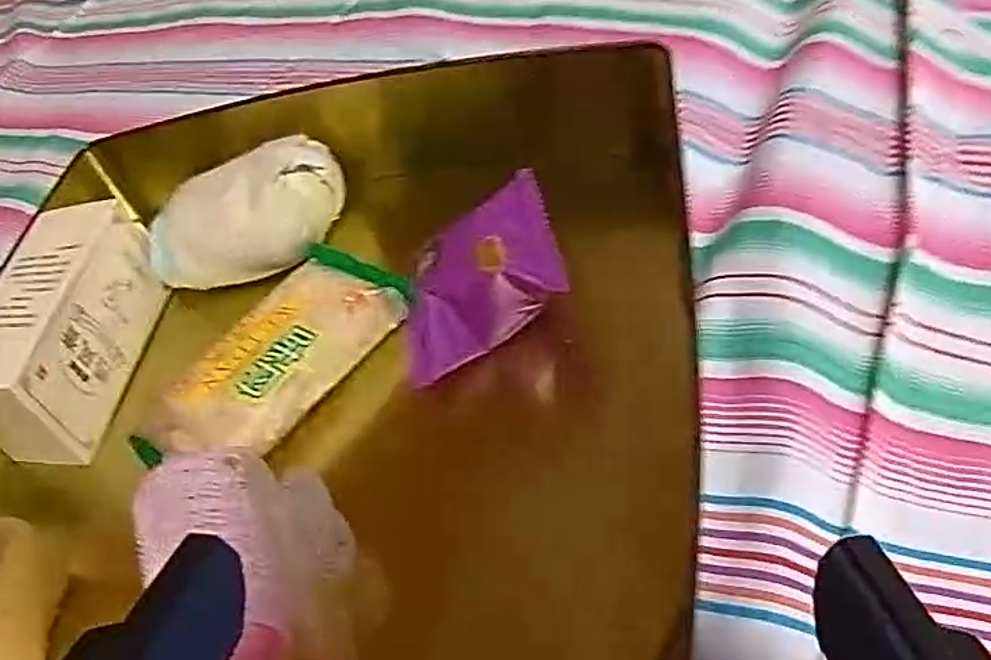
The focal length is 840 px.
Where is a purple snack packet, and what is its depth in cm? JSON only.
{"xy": [481, 294], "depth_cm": 25.9}
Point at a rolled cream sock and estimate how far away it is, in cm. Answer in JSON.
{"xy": [249, 213], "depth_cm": 30.1}
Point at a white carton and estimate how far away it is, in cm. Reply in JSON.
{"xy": [62, 334], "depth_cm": 27.5}
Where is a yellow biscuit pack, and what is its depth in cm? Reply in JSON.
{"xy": [285, 361], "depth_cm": 26.6}
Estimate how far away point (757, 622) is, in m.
0.198
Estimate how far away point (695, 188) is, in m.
0.319
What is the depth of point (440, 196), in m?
0.337
